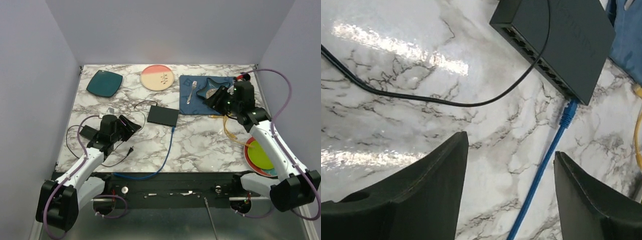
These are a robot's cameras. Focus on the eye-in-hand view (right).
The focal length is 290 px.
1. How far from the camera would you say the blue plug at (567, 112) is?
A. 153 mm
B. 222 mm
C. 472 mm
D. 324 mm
D
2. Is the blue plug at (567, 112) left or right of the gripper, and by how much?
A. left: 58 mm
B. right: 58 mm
B
